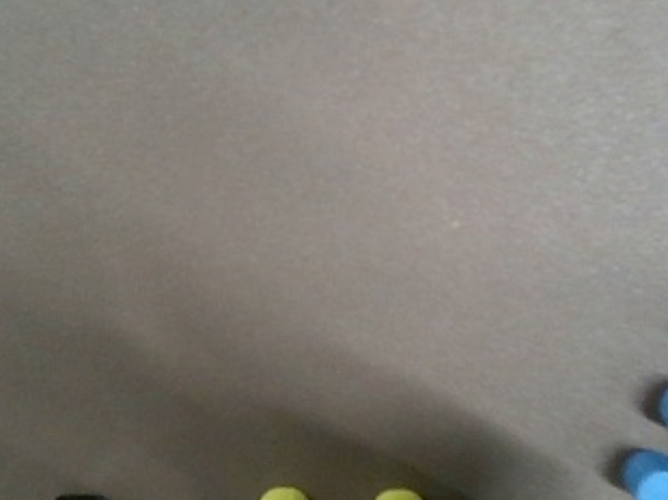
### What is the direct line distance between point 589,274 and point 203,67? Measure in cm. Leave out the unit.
7.0

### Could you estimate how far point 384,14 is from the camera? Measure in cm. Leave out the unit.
12.7

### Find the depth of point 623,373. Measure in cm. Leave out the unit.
14.0

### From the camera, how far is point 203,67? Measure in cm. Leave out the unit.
13.0

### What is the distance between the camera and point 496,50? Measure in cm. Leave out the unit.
12.7

